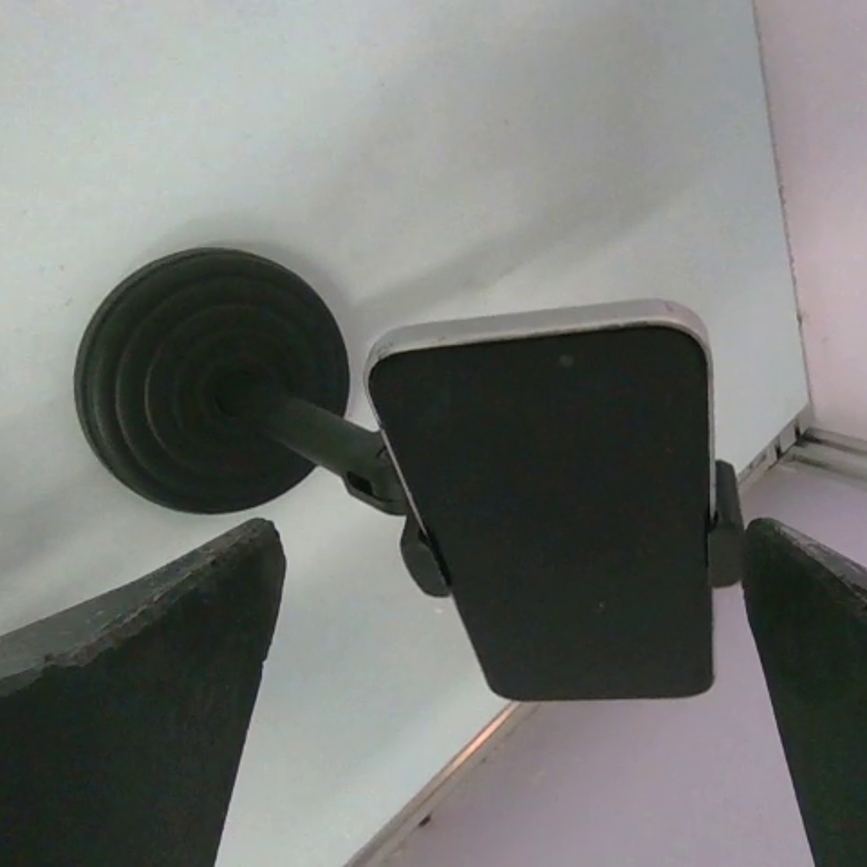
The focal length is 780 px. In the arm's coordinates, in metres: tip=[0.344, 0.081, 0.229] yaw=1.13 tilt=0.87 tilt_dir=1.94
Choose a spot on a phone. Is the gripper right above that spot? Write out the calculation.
Phone: pixel (544, 407)
Where the gripper would land: (410, 479)
Gap right in the picture ≈ 0.017 m
Gap up in the picture ≈ 0.019 m
Picture right, in the arm's axes = (cos(yaw), sin(yaw)) = (cos(1.13), sin(1.13)) = (0.427, 0.904)
Picture up, in the arm's axes = (-sin(yaw), cos(yaw)) = (-0.904, 0.427)
Move = gap right × picture right + gap up × picture up = 0.017 × (0.427, 0.904) + 0.019 × (-0.904, 0.427) = (-0.010, 0.023) m
Goal = tip + move = (0.344, 0.081) + (-0.010, 0.023) = (0.334, 0.104) m
Length of the move = √((-0.010)² + 0.023²) = 0.025 m
Lined up (within 0.02 m)? 0.025 ≥ 0.02, so no
